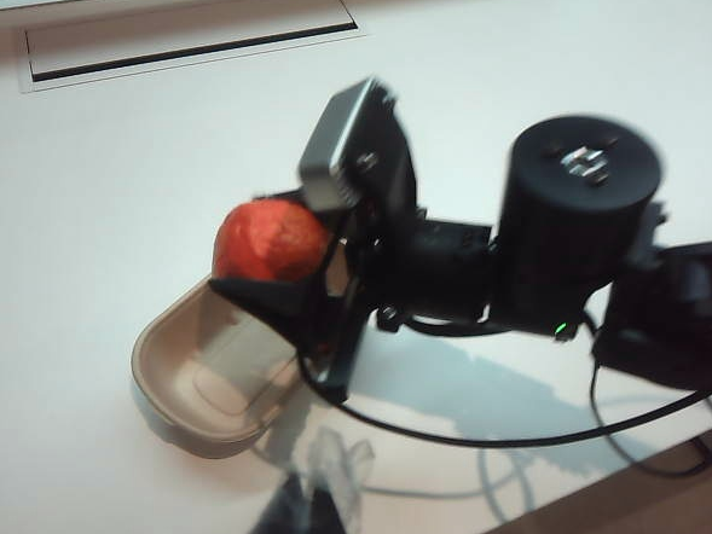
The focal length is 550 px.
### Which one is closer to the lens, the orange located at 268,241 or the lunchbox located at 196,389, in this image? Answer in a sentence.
The nearer one is the orange.

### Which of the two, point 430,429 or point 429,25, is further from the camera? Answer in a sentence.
Point 429,25 is further.

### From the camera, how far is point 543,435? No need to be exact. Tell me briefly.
Maybe 42 centimeters.

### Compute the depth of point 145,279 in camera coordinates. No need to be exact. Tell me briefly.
47 centimeters.

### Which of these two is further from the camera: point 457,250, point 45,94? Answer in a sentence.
Point 45,94 is the more distant one.

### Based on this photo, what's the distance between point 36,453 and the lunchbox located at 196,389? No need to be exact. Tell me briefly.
~11 centimeters

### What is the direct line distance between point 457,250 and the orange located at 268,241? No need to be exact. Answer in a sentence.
They're about 11 centimeters apart.

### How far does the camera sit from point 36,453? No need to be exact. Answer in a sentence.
It's roughly 39 centimeters from the lens.

